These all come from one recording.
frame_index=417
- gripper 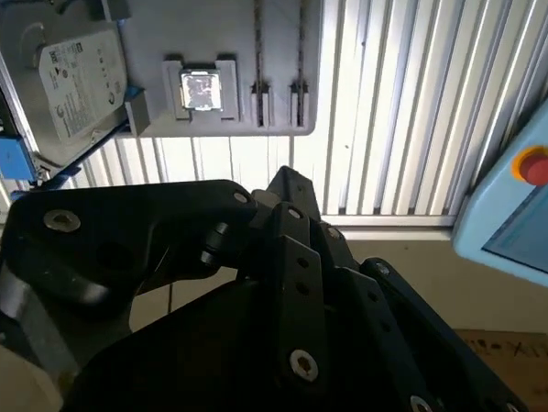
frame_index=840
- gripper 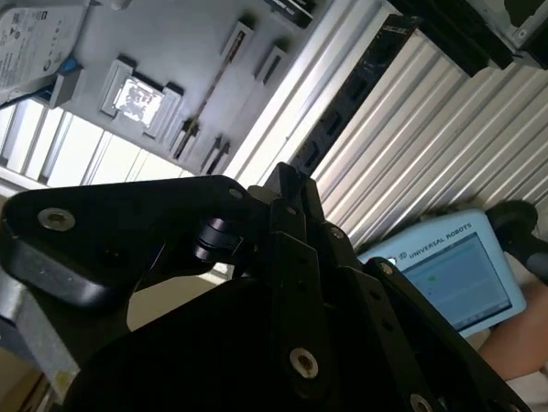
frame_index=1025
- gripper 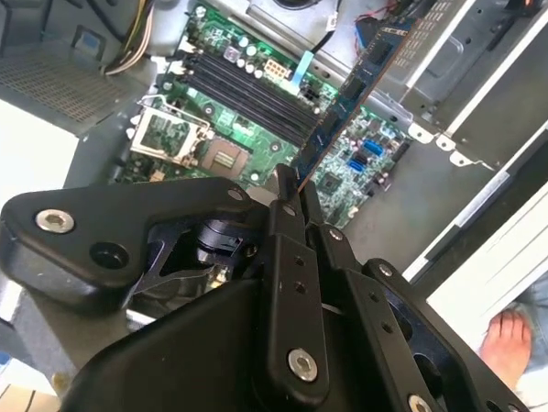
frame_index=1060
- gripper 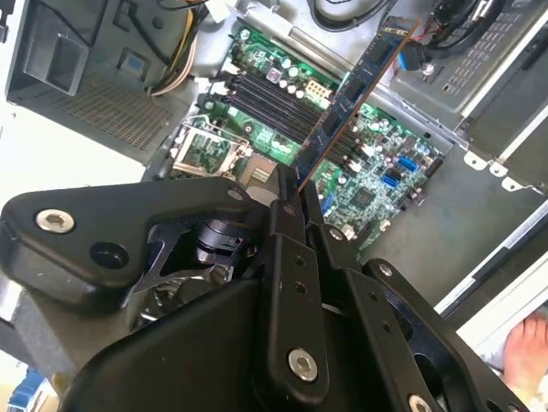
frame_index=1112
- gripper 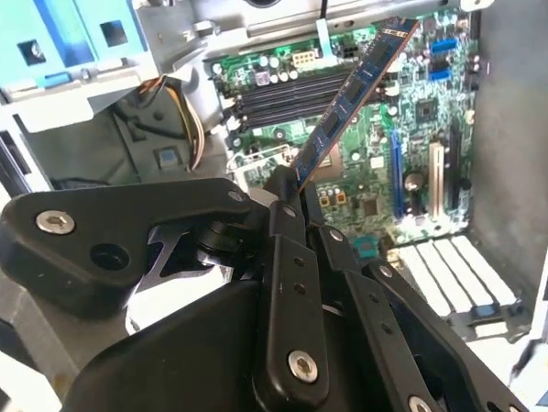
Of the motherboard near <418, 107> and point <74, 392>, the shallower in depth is point <74, 392>.
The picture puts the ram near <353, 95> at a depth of 140 mm.
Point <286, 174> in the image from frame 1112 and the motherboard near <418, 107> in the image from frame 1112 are 252 mm apart.
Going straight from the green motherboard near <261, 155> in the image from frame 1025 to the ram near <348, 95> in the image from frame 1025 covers 237 mm.
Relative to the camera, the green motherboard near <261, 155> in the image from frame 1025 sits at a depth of 375 mm.
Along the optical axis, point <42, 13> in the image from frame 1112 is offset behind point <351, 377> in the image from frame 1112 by 98 mm.
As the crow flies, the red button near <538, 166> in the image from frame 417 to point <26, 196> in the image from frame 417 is 383 mm.
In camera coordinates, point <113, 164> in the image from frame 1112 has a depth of 336 mm.
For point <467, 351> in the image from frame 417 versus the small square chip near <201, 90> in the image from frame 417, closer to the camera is point <467, 351> in the image from frame 417.
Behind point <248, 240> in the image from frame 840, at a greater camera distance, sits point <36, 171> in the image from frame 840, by 277 mm.
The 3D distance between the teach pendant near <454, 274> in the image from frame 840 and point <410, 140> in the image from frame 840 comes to 191 mm.
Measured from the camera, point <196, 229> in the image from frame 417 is 102 mm away.
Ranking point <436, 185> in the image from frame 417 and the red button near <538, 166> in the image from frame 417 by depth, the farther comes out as point <436, 185> in the image from frame 417.
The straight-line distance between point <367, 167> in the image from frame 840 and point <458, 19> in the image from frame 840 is 224 mm.
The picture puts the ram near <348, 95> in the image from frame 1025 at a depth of 142 mm.
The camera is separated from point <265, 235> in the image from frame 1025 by 109 mm.
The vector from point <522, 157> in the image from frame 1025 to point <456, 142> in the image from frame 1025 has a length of 41 mm.
